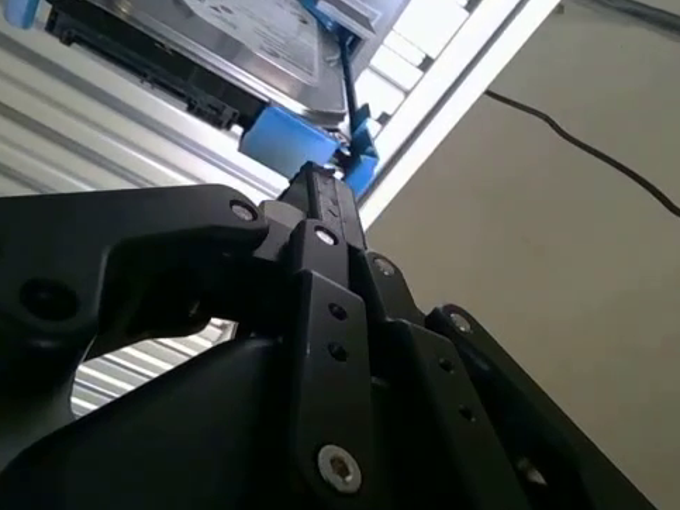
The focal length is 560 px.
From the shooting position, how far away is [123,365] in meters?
0.435

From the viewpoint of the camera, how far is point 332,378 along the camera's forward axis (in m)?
0.080

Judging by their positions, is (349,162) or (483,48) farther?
(483,48)

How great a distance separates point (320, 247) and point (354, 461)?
0.174ft

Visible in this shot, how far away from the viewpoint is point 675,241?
61.66 inches

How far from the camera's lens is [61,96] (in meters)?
0.306

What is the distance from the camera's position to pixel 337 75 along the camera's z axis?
21.3cm

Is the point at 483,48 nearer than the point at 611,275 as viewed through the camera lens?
Yes

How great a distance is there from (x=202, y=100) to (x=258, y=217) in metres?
0.067

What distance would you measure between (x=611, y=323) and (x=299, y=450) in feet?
6.117

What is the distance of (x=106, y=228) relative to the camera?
85 millimetres

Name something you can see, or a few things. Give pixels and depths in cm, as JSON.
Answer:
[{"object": "disk", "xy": [224, 11], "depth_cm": 19.0}, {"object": "bracket", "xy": [280, 145], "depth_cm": 16.8}]

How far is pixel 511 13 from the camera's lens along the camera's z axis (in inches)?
12.02

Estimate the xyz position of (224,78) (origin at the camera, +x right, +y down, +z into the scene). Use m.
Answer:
(-0.034, -0.052, 0.159)

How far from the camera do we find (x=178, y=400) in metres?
0.073

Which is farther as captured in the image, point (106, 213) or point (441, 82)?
point (441, 82)

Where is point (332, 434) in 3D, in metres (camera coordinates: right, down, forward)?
(-0.001, 0.022, 0.071)

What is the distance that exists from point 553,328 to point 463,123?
2.544 feet
